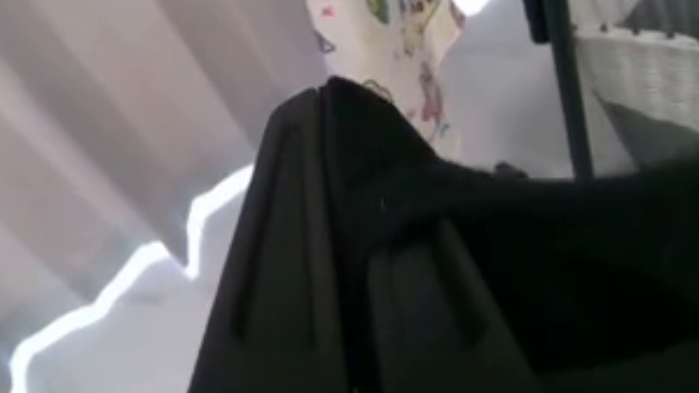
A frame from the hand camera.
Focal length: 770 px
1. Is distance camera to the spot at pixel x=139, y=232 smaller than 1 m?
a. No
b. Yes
a
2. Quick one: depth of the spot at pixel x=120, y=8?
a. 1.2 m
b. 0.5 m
a
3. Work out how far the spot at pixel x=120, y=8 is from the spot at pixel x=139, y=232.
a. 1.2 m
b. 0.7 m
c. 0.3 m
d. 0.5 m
d
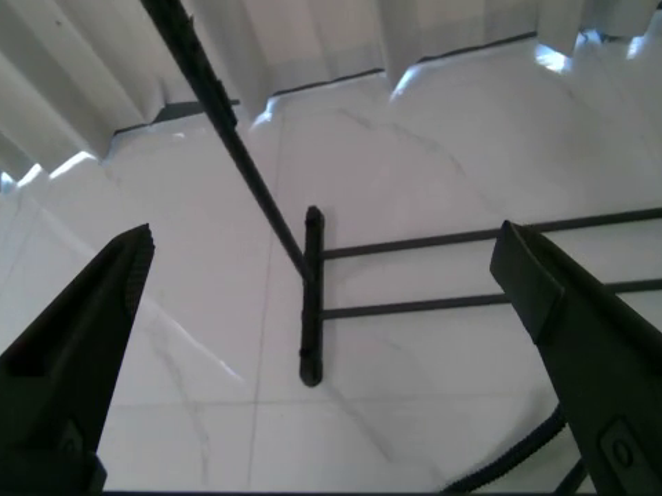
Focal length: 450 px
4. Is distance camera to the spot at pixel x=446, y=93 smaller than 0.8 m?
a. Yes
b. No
b
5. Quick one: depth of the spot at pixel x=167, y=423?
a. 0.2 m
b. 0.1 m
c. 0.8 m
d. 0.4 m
c
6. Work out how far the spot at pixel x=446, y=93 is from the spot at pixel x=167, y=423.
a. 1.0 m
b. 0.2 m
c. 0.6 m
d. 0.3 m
a
